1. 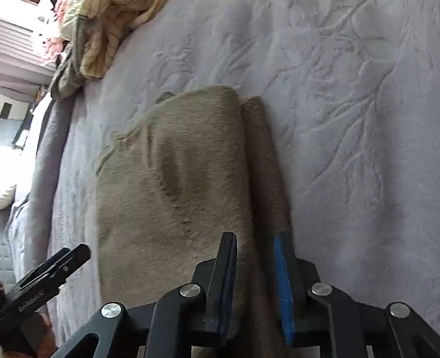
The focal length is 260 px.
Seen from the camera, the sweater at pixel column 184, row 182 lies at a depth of 18.9 centimeters.
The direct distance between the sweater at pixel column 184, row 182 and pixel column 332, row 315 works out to 14.4 centimeters.
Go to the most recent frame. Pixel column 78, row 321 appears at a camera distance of 41.6 centimeters.
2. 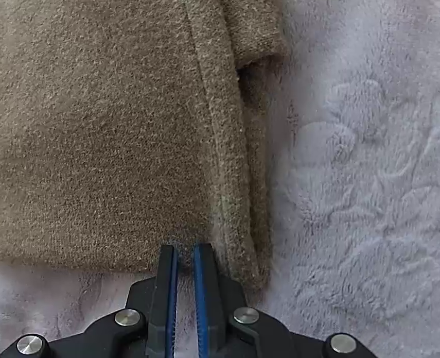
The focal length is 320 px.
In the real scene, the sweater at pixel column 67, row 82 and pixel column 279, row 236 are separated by 11.2 centimeters, point to point.
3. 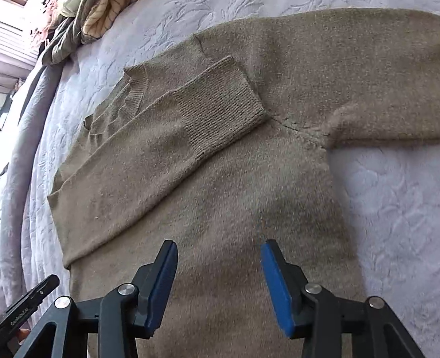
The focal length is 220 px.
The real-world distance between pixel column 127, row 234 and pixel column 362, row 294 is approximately 22.9 centimeters.
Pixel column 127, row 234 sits 22.7 centimeters from the camera.
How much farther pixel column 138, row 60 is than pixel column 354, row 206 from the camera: 12.3 centimeters.
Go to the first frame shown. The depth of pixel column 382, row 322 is 6.0 centimeters.
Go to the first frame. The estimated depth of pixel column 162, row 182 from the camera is 20.1 centimeters.
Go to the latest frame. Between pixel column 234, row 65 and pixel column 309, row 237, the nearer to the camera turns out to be pixel column 309, row 237.
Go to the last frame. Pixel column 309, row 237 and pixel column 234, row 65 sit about 15.6 centimeters from each other.
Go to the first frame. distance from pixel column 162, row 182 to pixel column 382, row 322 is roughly 17.4 centimeters
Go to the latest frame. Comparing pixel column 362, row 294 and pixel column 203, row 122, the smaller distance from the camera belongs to pixel column 362, row 294.
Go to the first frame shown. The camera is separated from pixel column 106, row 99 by 38.2 centimeters.
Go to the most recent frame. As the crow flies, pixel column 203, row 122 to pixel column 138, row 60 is 15.3 centimeters.
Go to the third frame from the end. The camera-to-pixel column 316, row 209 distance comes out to 14.9 centimeters.
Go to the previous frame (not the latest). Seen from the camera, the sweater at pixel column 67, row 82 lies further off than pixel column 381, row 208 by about 3.2 centimeters.
